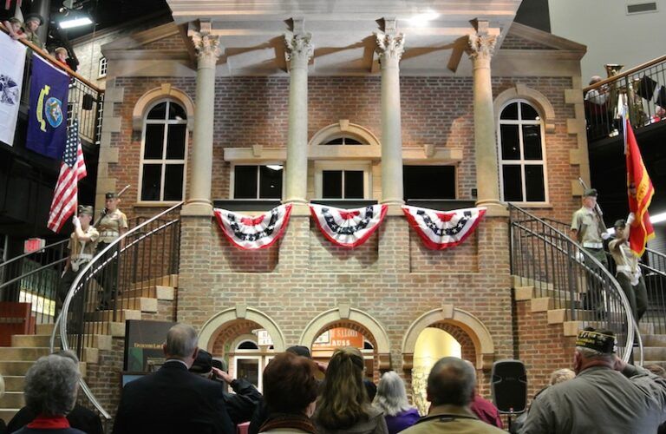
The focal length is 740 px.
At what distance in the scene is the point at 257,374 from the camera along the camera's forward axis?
531 inches

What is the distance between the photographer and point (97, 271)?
10648mm

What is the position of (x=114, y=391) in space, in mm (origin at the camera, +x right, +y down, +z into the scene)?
(-3046, 2419, 10352)

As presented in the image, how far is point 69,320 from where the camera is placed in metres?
10.5

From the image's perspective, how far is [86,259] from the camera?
1121 centimetres

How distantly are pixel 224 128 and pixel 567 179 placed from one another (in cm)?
676

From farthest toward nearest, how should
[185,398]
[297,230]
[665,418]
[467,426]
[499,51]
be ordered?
[499,51]
[297,230]
[665,418]
[185,398]
[467,426]

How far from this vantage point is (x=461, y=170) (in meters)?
14.5

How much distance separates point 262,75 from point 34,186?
16.0ft

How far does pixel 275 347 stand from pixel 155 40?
23.7 feet

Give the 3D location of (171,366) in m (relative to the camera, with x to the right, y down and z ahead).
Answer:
(-0.79, 0.73, 3.64)

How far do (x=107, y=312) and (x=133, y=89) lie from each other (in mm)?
5487

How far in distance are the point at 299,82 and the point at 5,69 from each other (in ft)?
15.8

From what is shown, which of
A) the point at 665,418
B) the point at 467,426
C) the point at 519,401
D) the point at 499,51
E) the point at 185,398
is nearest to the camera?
the point at 467,426

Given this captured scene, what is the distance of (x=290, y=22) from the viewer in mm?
13016

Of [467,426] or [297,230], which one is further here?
[297,230]

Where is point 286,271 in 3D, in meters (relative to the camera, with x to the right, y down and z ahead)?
(-0.74, 0.87, 11.92)

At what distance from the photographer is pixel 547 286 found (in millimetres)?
11328

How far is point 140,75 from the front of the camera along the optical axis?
1505cm

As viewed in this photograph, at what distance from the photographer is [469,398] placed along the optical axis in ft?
9.66

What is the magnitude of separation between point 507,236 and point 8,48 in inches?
344

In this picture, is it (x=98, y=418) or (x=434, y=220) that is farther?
(x=434, y=220)
